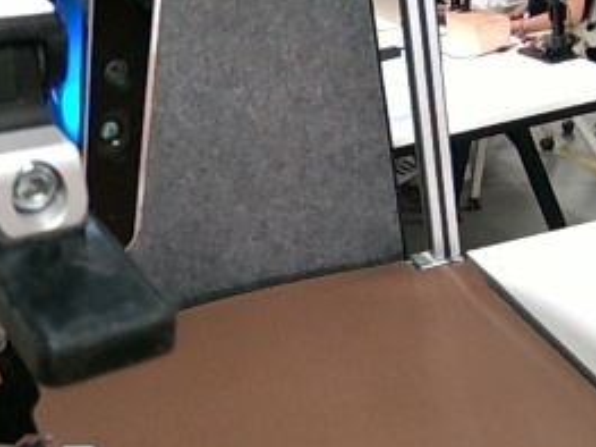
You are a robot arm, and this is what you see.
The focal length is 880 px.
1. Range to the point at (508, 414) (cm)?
About 100 cm from the camera.
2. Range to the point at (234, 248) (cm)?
About 138 cm from the camera.
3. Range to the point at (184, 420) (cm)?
About 107 cm from the camera.
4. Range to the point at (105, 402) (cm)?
About 114 cm from the camera.
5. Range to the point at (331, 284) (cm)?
About 137 cm from the camera.
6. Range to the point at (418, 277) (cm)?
About 134 cm from the camera.
